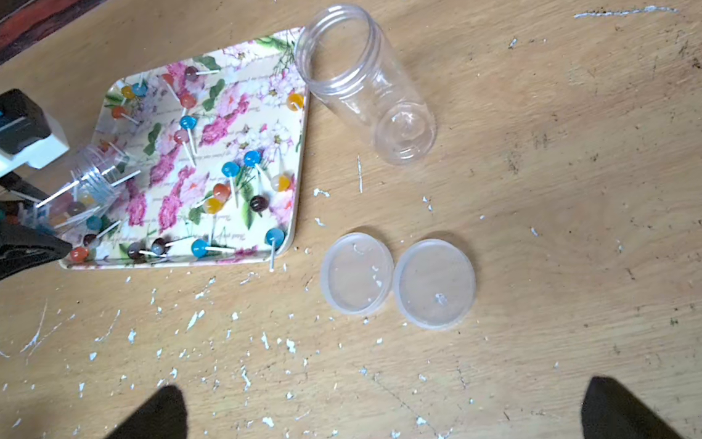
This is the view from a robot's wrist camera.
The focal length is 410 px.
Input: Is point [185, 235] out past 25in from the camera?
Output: No
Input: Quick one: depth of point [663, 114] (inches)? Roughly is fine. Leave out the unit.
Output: 10
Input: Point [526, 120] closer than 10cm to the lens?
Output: No
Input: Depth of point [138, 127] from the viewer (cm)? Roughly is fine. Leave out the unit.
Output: 48
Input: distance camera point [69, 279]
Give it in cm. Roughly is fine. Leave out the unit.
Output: 47
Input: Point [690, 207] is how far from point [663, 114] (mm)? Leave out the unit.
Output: 57
